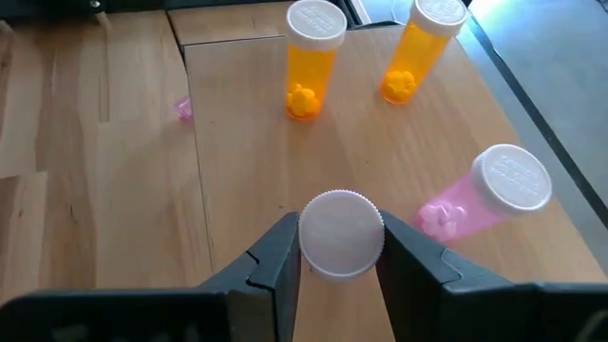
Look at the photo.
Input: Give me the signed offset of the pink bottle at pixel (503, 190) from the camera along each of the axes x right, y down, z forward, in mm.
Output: [68, 7, 107]
